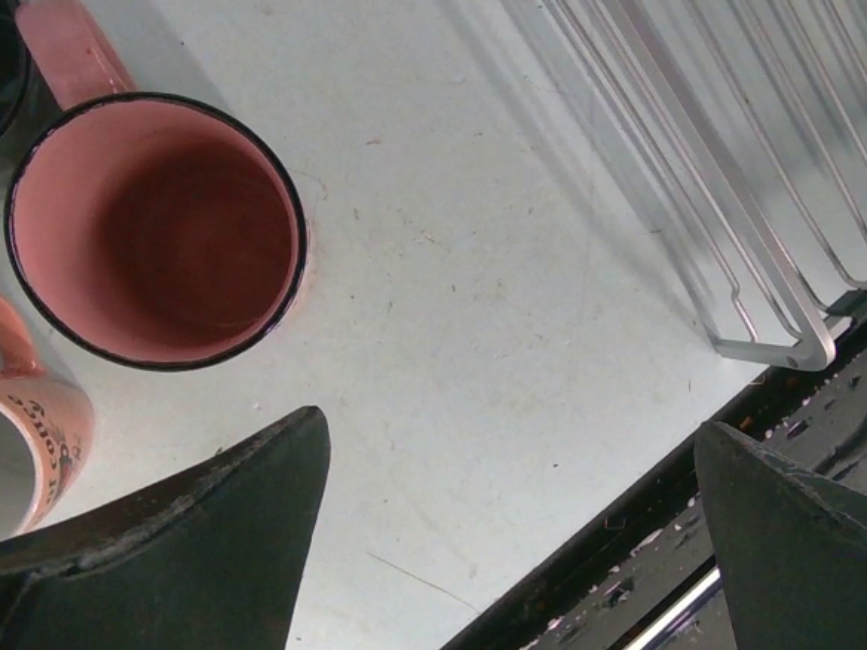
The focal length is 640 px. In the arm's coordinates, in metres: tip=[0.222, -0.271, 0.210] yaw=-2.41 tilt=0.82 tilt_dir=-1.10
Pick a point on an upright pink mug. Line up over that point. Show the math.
Upright pink mug: at (158, 230)
Spot straight below the gripper: (412, 359)
Gap right in the image ≈ -0.120 m
Gap up in the image ≈ 0.064 m
Image right, in the arm's axes = (cos(yaw), sin(yaw)) = (cos(-2.41), sin(-2.41)) = (-0.744, -0.668)
Image up, in the arm's axes = (-sin(yaw), cos(yaw)) = (0.668, -0.744)
Move = gap right · image right + gap up · image up = -0.120 · (-0.744, -0.668) + 0.064 · (0.668, -0.744) = (0.132, 0.033) m
Goal = tip + move = (0.222, -0.271) + (0.132, 0.033) = (0.354, -0.238) m
Length of the move = √(0.132² + 0.033²) = 0.136 m
Lined up before the move (within 0.02 m)? 0.136 ≥ 0.02, so no
